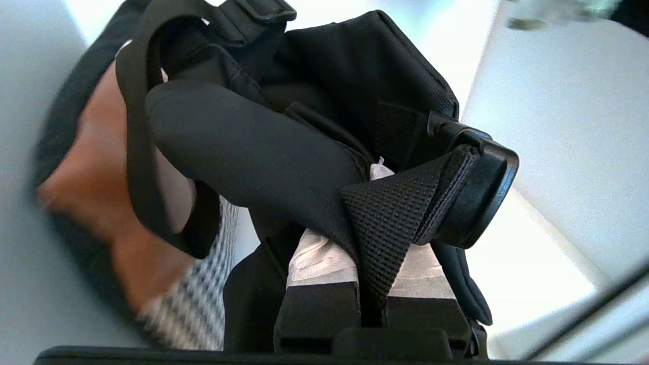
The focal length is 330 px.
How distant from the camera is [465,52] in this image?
0.739 meters

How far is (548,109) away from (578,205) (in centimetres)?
19.6

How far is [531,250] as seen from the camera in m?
0.640

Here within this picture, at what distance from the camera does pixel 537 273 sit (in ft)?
1.972

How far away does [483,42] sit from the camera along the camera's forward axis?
0.733 meters

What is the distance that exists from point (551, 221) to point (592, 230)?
8.0 centimetres

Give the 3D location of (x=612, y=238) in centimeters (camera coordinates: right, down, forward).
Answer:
(51.7, 9.4, 58.9)

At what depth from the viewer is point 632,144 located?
0.518 m

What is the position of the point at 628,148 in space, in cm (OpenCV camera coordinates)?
(48.6, -6.0, 52.5)

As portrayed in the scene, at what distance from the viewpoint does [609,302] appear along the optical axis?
584mm

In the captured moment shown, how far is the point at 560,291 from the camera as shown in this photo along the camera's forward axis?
0.575 meters

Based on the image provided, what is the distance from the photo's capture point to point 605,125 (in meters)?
0.551

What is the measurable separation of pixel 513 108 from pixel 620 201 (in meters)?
0.282

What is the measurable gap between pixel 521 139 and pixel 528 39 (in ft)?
0.680

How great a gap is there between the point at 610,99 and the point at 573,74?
0.082m

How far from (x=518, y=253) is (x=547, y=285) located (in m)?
0.072

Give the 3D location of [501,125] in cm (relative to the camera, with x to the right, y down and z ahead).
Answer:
(42.3, -14.6, 79.0)

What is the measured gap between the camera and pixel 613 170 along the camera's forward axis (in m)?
0.556
